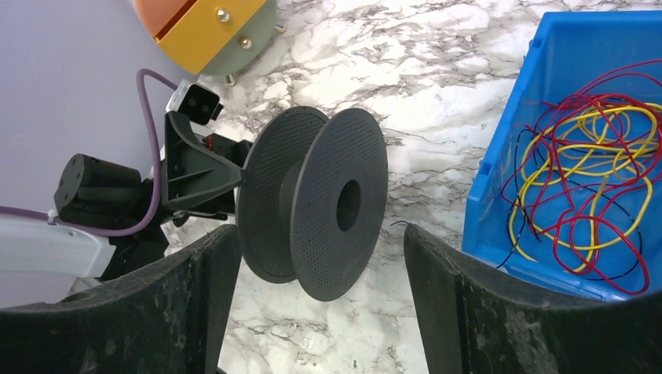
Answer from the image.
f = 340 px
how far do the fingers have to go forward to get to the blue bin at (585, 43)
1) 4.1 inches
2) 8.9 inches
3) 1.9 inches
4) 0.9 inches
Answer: 2)
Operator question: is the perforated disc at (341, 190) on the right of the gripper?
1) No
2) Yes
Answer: 2)
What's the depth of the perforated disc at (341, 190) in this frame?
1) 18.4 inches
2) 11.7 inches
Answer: 2)
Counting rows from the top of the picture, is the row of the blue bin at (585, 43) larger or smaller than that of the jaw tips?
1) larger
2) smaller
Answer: 2)
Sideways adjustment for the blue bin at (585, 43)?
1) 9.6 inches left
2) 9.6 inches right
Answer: 2)
